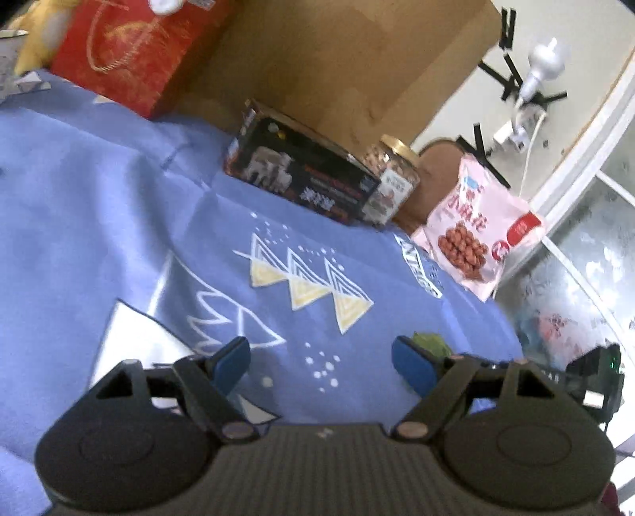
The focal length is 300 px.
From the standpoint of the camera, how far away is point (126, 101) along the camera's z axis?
0.273 metres

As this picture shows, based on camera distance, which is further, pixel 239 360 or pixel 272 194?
pixel 272 194

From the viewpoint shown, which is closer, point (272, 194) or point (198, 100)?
point (272, 194)

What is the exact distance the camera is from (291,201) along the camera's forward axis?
0.373 metres

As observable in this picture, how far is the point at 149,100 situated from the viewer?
0.936ft

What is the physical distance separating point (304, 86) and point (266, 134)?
0.672ft

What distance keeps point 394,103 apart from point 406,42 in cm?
12.6

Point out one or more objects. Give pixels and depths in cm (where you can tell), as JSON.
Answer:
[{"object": "gold lid", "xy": [400, 149], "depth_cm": 45.6}, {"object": "black snack box", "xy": [302, 175], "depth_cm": 35.4}, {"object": "pink snack bag", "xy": [476, 238], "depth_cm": 53.7}, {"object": "packet", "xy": [431, 343]}, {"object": "red gift box", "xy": [131, 52], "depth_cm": 23.2}, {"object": "cardboard box", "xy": [341, 60], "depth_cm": 40.5}]

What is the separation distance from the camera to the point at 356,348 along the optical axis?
231 millimetres

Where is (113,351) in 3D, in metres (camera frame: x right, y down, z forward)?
(-0.101, 0.038, 0.112)

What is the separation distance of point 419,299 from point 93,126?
44.5 centimetres

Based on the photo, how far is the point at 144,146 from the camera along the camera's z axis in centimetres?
24.1

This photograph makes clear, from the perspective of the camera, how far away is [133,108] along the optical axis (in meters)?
0.283

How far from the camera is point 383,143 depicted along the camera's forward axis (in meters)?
0.481

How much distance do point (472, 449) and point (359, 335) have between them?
19.8cm

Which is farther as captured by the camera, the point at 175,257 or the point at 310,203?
the point at 310,203

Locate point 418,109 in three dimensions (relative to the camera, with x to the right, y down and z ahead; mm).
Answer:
(179, -310, 484)

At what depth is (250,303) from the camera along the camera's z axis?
0.638 ft
